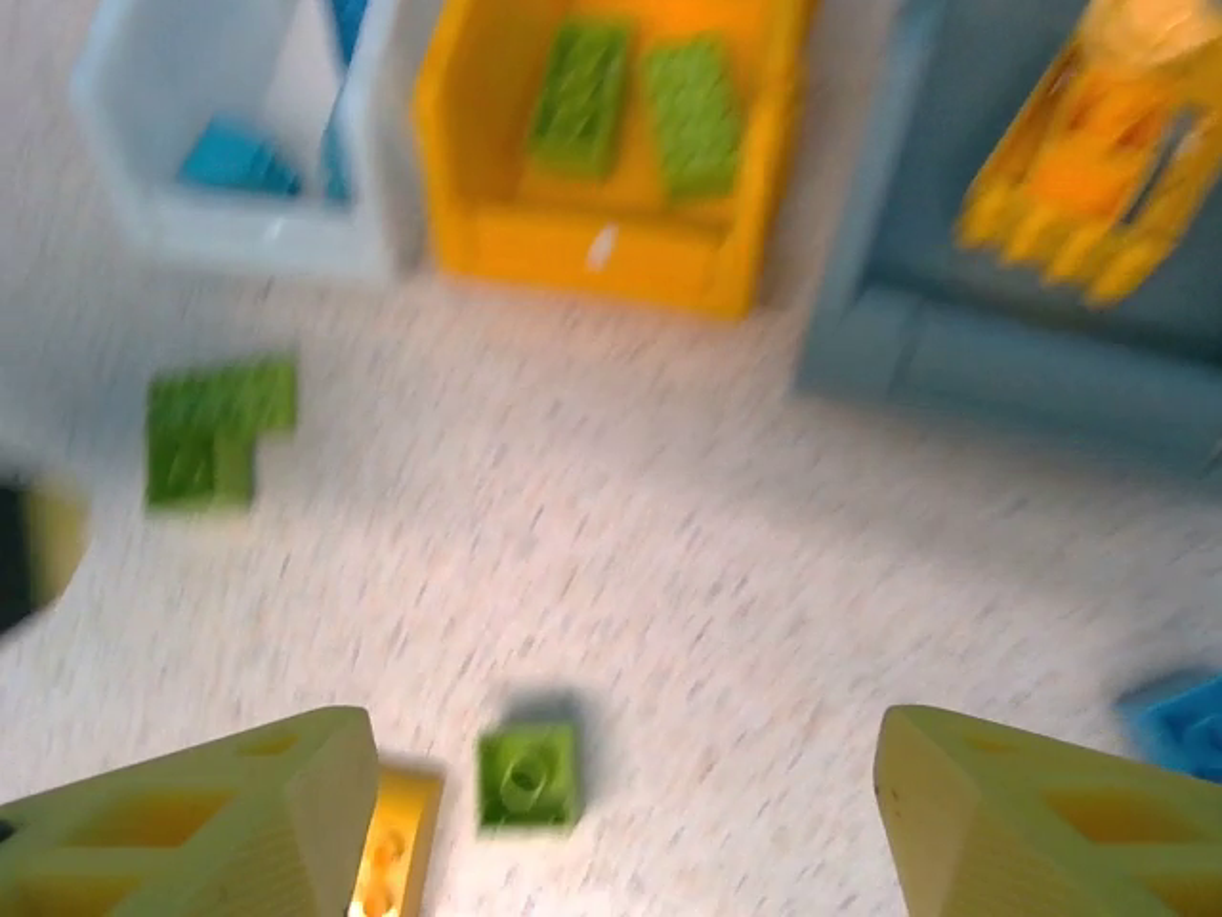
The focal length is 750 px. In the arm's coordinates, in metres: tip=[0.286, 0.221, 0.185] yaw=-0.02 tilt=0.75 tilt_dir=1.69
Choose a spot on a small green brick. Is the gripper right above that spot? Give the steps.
Small green brick: at (526, 774)
Going straight down, the gripper lands at: (690, 704)
Offset right in the image ~ -0.054 m
Offset up in the image ~ -0.021 m
Image right, in the arm's axes = (cos(yaw), sin(yaw)) = (cos(-0.02), sin(-0.02)) = (1.000, -0.020)
Image up, in the arm's axes = (-sin(yaw), cos(yaw)) = (0.020, 1.000)
Move = offset right * image right + offset up * image up = -0.054 * (1.000, -0.020) + (-0.021) * (0.020, 1.000) = (-0.054, -0.020) m
Goal = tip + move = (0.286, 0.221) + (-0.054, -0.020) = (0.232, 0.201) m
Length of the move = sqrt((-0.054)**2 + (-0.020)**2) = 0.058 m
Lined up (within 0.02 m)? 0.058 >= 0.02, so no
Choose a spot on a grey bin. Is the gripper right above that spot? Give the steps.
Grey bin: at (955, 363)
Going straight down, the gripper lands at: (690, 704)
Offset right in the image ~ 0.085 m
Offset up in the image ~ 0.098 m
Image right, in the arm's axes = (cos(yaw), sin(yaw)) = (cos(-0.02), sin(-0.02)) = (1.000, -0.020)
Image up, in the arm's axes = (-sin(yaw), cos(yaw)) = (0.020, 1.000)
Move = offset right * image right + offset up * image up = 0.085 * (1.000, -0.020) + 0.098 * (0.020, 1.000) = (0.087, 0.096) m
Goal = tip + move = (0.286, 0.221) + (0.087, 0.096) = (0.373, 0.317) m
Length of the move = sqrt(0.087**2 + 0.096**2) = 0.130 m
Lined up (within 0.02 m)? 0.130 >= 0.02, so no
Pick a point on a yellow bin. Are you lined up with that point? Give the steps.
Yellow bin: at (573, 258)
Going straight down, the gripper lands at: (690, 704)
Offset right in the image ~ -0.034 m
Offset up in the image ~ 0.154 m
Image right, in the arm's axes = (cos(yaw), sin(yaw)) = (cos(-0.02), sin(-0.02)) = (1.000, -0.020)
Image up, in the arm's axes = (-sin(yaw), cos(yaw)) = (0.020, 1.000)
Move = offset right * image right + offset up * image up = -0.034 * (1.000, -0.020) + 0.154 * (0.020, 1.000) = (-0.031, 0.155) m
Goal = tip + move = (0.286, 0.221) + (-0.031, 0.155) = (0.255, 0.376) m
Length of the move = sqrt((-0.031)**2 + 0.155**2) = 0.158 m
Lined up (within 0.02 m)? 0.158 >= 0.02, so no
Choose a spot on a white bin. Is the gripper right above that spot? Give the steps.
White bin: at (249, 239)
Going straight down, the gripper lands at: (690, 704)
Offset right in the image ~ -0.164 m
Offset up in the image ~ 0.176 m
Image right, in the arm's axes = (cos(yaw), sin(yaw)) = (cos(-0.02), sin(-0.02)) = (1.000, -0.020)
Image up, in the arm's axes = (-sin(yaw), cos(yaw)) = (0.020, 1.000)
Move = offset right * image right + offset up * image up = -0.164 * (1.000, -0.020) + 0.176 * (0.020, 1.000) = (-0.160, 0.179) m
Goal = tip + move = (0.286, 0.221) + (-0.160, 0.179) = (0.126, 0.400) m
Length of the move = sqrt((-0.160)**2 + 0.179**2) = 0.240 m
Lined up (within 0.02 m)? 0.240 >= 0.02, so no
